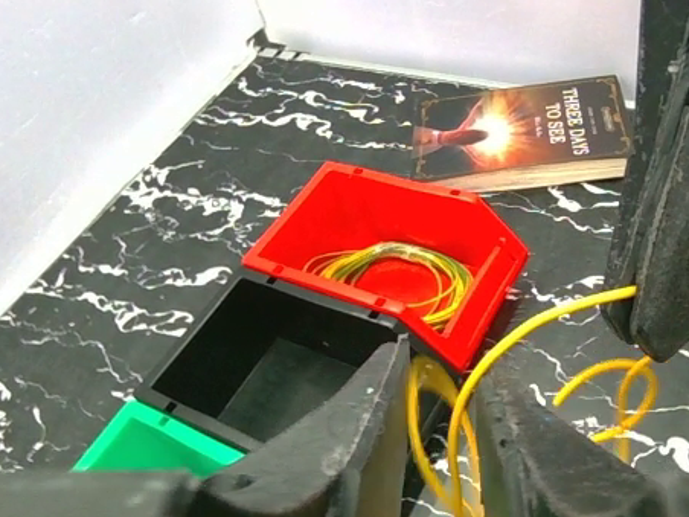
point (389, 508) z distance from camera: 4.3 inches
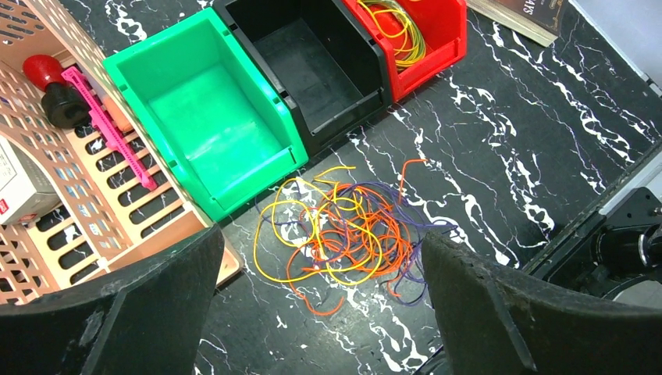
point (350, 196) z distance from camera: 15.6 inches
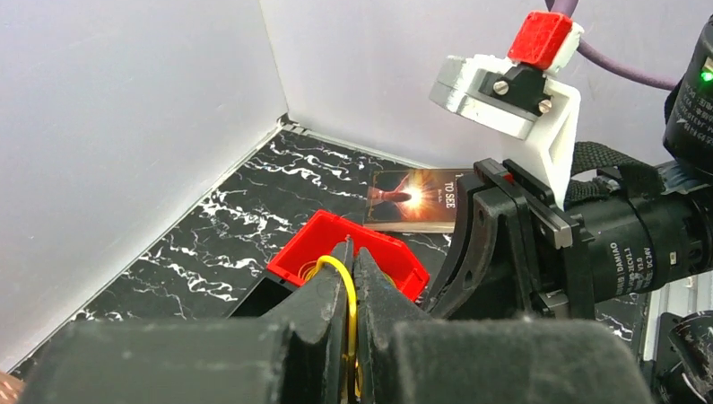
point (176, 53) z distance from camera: 25.2 inches
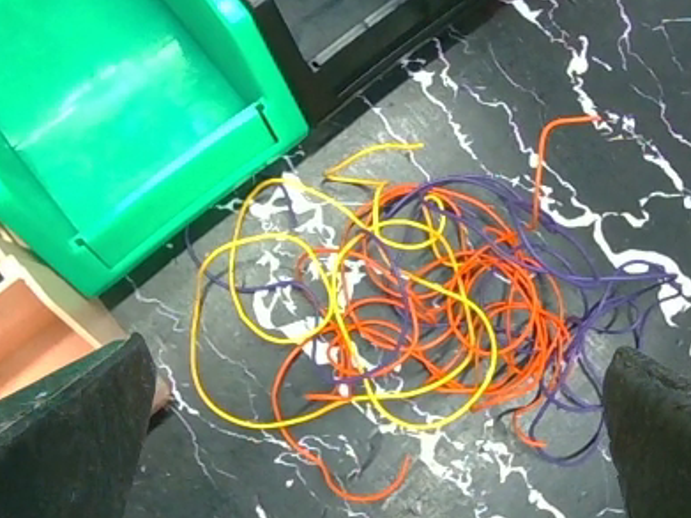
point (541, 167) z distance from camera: 14.8 inches
